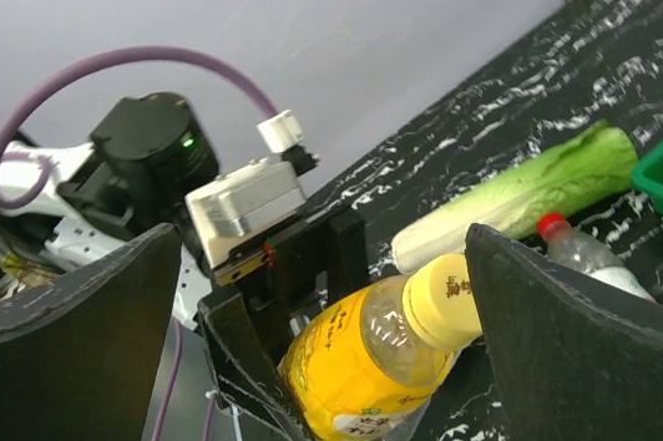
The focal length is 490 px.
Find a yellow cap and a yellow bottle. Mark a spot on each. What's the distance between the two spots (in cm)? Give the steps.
Yellow cap: pixel (439, 303), depth ~ 16.3 cm
Yellow bottle: pixel (374, 355), depth ~ 19.4 cm
Gap across the image ~ 3.5 cm
Depth gap = 19.4 - 16.3 = 3.1 cm
Straight-line distance = sqrt(gap across the image**2 + depth gap**2) = sqrt(3.5**2 + 3.1**2) = 4.7 cm
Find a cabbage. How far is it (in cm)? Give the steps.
Location: (588, 168)
Edges: (499, 175), (529, 235)
Size in pixels = sqrt((529 - 499)**2 + (235 - 175)**2) = 67 px
True size ~ 7.6 cm
Distance = focal length * true size / size in pixels = 490 * 7.6 / 67 = 55.6 cm
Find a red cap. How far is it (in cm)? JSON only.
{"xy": [552, 218], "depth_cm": 53.6}
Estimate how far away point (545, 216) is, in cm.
54.3
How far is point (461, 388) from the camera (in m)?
0.511
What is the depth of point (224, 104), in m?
0.806
